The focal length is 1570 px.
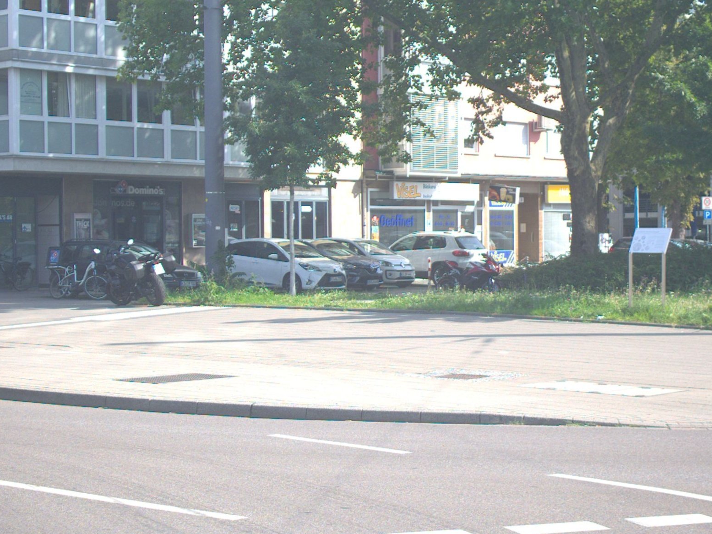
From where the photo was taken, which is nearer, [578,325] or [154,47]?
[578,325]

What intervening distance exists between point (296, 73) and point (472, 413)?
18.7m

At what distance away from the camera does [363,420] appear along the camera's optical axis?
1140cm

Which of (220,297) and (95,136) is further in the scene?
(95,136)

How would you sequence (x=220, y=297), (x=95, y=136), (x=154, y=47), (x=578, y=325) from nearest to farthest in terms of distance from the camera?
1. (x=578, y=325)
2. (x=220, y=297)
3. (x=154, y=47)
4. (x=95, y=136)

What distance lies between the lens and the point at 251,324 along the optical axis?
21.1m

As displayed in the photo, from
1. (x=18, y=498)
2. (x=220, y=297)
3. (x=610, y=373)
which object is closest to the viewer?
(x=18, y=498)

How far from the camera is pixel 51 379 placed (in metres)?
14.5

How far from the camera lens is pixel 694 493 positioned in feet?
26.7

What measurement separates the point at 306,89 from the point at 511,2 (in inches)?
244

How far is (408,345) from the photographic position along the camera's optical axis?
18305 millimetres

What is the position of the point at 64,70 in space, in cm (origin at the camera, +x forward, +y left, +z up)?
(4124, 768, 515)

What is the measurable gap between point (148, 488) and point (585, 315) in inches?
564

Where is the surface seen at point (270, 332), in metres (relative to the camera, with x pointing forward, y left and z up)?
(19.98, 1.08, -0.83)

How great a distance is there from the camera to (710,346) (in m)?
17.9

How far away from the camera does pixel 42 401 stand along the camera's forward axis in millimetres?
12614

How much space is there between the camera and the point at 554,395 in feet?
42.5

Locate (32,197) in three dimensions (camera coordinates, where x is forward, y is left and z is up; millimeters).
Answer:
(42253, 8736, 1873)

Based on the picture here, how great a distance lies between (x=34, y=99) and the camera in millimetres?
40497

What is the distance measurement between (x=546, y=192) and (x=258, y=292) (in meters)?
35.8

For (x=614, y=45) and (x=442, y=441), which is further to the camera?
(x=614, y=45)

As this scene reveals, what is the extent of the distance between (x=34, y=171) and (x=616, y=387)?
30752 mm

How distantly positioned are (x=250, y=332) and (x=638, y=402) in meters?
8.11
